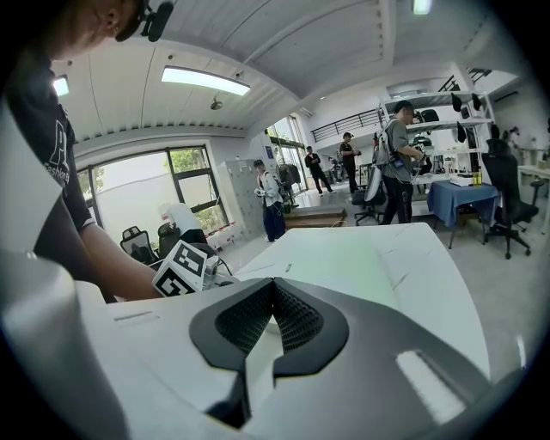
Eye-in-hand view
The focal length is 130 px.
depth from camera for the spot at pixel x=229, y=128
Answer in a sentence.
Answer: The spot at pixel x=229, y=128 sits 303.2 cm from the camera.
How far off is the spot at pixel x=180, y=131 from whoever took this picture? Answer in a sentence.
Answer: The z-distance from the camera to the spot at pixel x=180, y=131 is 210.0 cm.
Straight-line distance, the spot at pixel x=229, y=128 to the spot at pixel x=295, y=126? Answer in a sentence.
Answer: As the crow flies, the spot at pixel x=229, y=128 to the spot at pixel x=295, y=126 is 361.8 cm.
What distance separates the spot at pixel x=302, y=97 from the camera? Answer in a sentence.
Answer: The camera is separated from the spot at pixel x=302, y=97 by 212.6 cm.
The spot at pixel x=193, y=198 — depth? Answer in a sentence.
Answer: Relative to the camera, the spot at pixel x=193, y=198 sits at a depth of 275.0 cm.
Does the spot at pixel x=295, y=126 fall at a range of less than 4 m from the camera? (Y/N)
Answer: N
